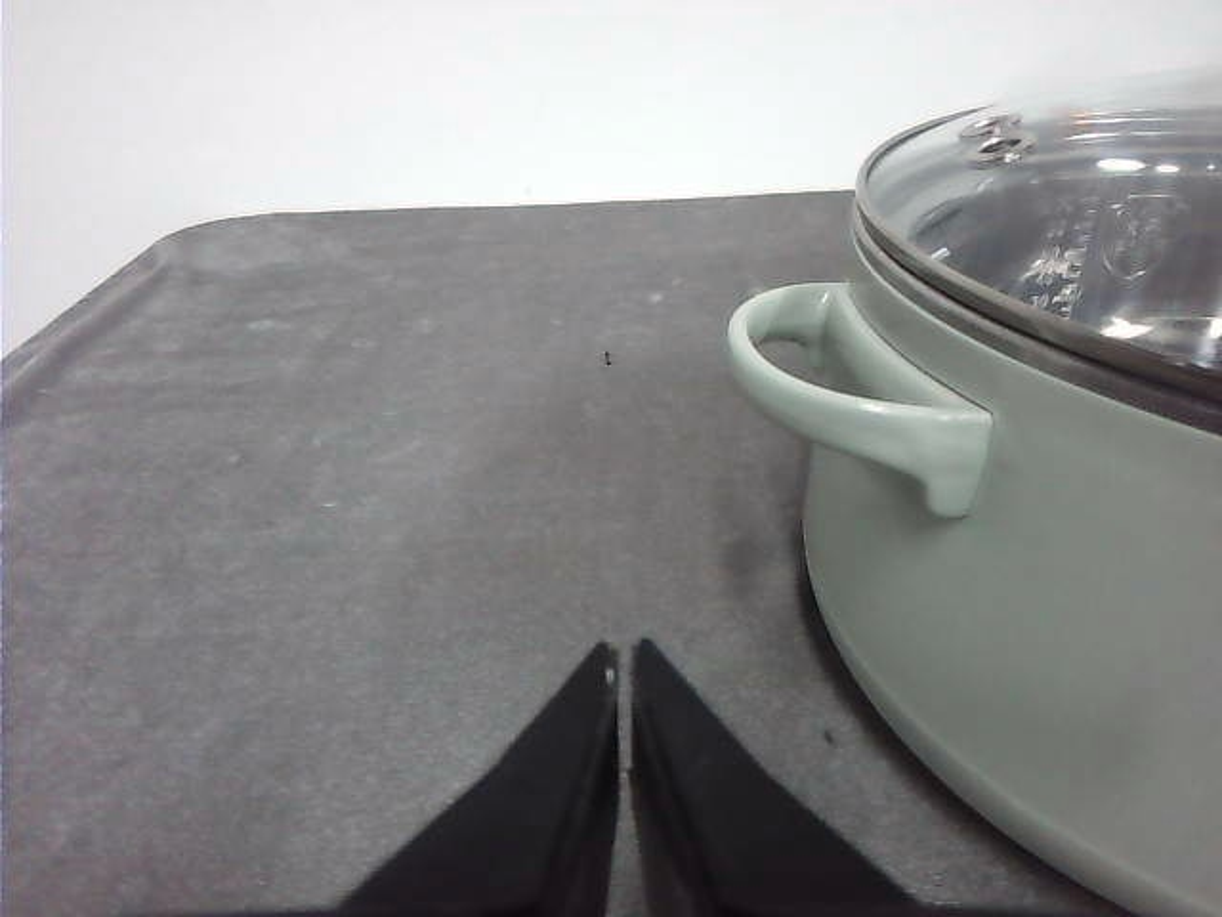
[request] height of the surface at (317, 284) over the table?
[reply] It's 0.0 cm up.
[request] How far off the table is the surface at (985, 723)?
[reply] It's 4.9 cm up.
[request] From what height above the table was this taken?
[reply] It's 21.2 cm up.
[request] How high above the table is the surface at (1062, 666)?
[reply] Its height is 7.7 cm.
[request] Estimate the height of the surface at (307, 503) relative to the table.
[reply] Its height is 0.0 cm.
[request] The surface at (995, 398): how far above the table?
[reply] It's 12.8 cm up.
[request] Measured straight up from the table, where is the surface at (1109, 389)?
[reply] Its height is 13.8 cm.
